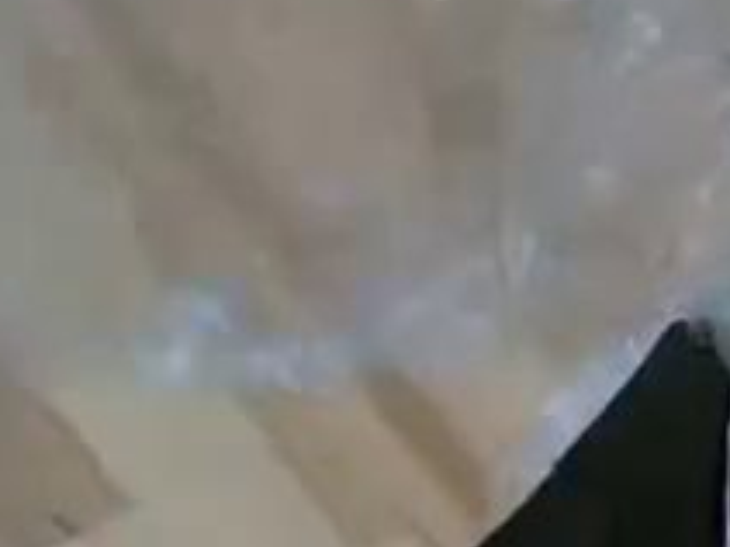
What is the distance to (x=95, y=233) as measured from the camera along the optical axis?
231 mm

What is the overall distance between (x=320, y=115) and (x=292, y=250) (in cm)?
2.9

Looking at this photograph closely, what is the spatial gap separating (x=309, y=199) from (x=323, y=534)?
8.2 centimetres

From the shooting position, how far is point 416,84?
8.53 inches

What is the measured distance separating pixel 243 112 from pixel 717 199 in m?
0.097

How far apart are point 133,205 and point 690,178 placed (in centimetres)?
10.9

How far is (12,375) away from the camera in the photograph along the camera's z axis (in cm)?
24.6

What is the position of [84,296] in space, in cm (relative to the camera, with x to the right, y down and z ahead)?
(-5.2, 0.4, 23.7)

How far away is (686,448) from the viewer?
0.074 meters

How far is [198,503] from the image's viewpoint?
10.25 inches

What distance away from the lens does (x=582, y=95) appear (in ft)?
0.713

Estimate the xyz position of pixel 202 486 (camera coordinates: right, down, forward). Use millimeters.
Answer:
(-33, 45, 258)

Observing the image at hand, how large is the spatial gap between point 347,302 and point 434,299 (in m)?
0.017

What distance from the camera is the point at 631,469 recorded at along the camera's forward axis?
71mm

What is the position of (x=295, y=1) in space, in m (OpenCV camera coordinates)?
(-0.012, -0.050, 0.210)

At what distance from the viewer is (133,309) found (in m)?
0.239

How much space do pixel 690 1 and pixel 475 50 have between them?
4.3 cm

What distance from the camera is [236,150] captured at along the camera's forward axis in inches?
8.79
